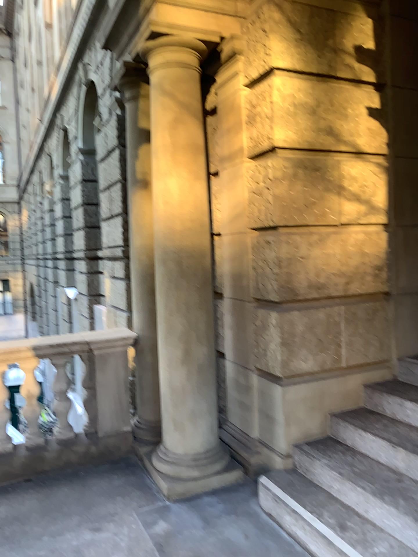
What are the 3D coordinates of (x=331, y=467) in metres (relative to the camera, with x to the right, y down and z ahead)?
(0.72, 1.15, 2.72)

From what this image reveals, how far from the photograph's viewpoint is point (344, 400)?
332 cm

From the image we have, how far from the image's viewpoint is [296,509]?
100 inches

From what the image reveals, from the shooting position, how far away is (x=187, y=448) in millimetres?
3234

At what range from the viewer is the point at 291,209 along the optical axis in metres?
3.11

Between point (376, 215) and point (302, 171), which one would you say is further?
point (376, 215)

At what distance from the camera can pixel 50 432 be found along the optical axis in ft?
11.7

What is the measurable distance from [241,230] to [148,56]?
1.36m

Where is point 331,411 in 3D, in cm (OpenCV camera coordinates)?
(87, 99, 329)

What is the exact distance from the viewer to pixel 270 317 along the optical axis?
3082 millimetres

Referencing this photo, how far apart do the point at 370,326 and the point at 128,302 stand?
1.92 m

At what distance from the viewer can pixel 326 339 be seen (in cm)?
327

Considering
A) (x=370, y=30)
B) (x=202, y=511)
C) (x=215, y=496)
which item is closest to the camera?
(x=202, y=511)

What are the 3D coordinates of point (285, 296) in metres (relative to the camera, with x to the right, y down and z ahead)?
(0.52, 0.16, 3.09)

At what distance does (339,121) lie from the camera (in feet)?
10.7

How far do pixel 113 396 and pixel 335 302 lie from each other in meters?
1.89

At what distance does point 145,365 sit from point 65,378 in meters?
0.64

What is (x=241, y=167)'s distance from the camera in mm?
3336

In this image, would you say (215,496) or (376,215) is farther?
(376,215)

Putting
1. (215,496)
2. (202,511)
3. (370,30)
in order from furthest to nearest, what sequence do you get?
(370,30) → (215,496) → (202,511)

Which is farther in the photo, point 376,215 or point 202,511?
point 376,215

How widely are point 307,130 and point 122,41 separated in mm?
1710

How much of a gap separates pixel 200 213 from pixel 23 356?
1.71 metres
